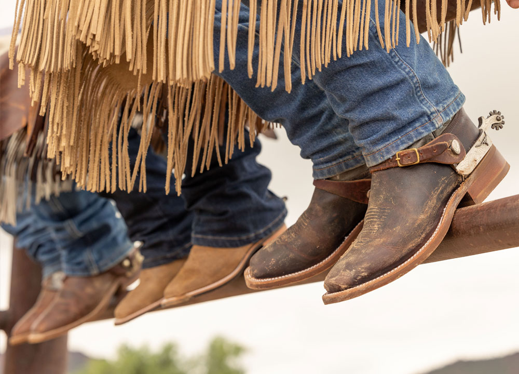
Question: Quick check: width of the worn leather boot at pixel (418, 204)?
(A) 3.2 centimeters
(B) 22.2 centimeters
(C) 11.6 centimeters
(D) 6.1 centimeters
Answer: C

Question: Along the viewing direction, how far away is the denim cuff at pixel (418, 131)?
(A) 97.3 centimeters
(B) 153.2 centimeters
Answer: A

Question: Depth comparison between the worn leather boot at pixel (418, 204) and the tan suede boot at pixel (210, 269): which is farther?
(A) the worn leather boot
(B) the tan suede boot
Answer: B

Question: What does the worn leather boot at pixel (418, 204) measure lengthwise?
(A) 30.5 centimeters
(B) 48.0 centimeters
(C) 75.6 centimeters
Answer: A

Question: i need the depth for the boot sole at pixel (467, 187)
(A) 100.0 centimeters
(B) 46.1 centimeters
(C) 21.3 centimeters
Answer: A

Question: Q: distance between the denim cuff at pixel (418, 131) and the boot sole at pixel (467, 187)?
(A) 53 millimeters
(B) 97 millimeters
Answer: B

